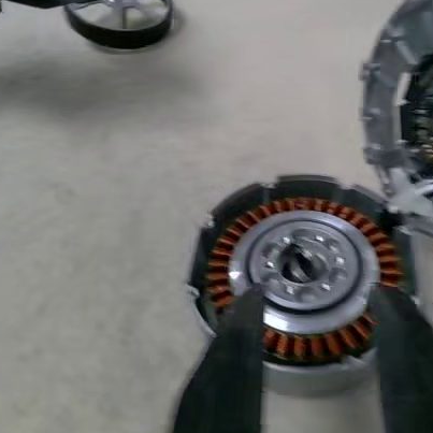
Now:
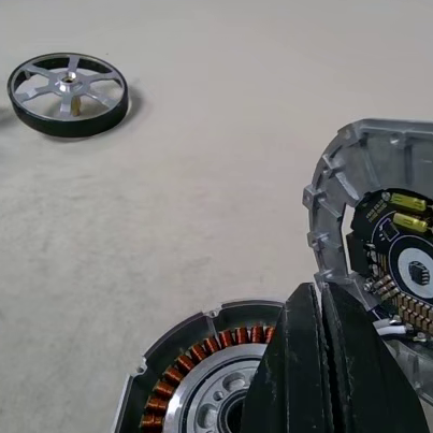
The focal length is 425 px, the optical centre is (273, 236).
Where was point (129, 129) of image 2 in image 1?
[174, 43]
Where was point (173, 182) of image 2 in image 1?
[220, 89]
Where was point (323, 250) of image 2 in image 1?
[374, 125]
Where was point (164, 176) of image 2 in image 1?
[212, 84]
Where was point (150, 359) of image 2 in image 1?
[216, 216]
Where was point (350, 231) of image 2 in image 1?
[403, 100]
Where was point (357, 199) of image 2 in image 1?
[415, 64]
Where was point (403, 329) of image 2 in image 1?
out of view
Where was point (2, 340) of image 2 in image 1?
[78, 208]
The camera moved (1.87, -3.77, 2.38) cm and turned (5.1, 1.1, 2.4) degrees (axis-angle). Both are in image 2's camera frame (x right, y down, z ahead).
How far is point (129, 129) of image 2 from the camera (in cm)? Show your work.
Match in image 1: (174, 43)
Lens distortion: small
Without the rotation = (174, 43) rotated by (-5.1, -1.1, -2.4) degrees = (162, 90)
Disparity in y = 90 - 129 = -39 px
Pixels from centre = 90 - 236 = -146 px
Depth = (focal length * move down - pixels from centre * move ahead) / disparity = (425 * (-3.77) - (-146) * 2.38) / (-39) = (-1602.25 - (-347.48)) / (-39) = -1254.77 / (-39) = 32.2 cm
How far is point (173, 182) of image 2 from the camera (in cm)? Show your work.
Match in image 1: (220, 89)
Lens distortion: small
Without the rotation = (220, 89) rotated by (-5.1, -1.1, -2.4) degrees = (208, 132)
Disparity in y = 132 - 182 = -50 px
Pixels from centre = 132 - 236 = -104 px
Depth = (focal length * move down - pixels from centre * move ahead) / disparity = (425 * (-3.77) - (-104) * 2.38) / (-50) = (-1602.25 - (-247.52)) / (-50) = -1354.73 / (-50) = 27.1 cm
